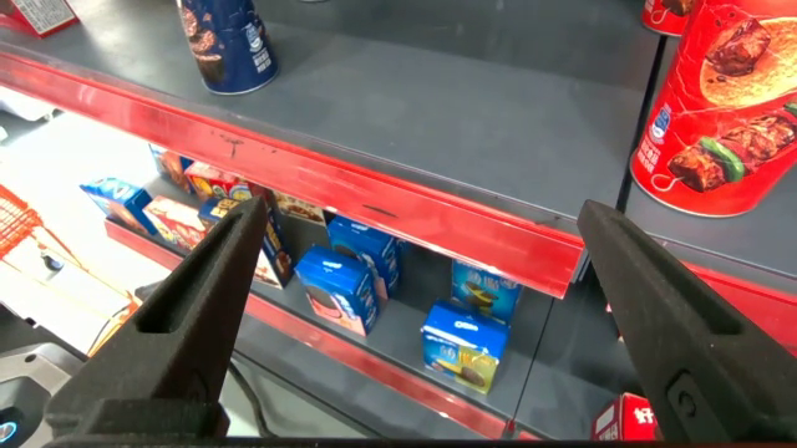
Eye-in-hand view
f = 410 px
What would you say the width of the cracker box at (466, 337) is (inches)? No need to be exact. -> 4 inches
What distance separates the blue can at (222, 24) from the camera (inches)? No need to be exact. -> 12 inches
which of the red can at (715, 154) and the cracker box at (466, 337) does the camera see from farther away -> the cracker box
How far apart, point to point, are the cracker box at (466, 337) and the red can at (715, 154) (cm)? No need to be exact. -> 35 centimeters
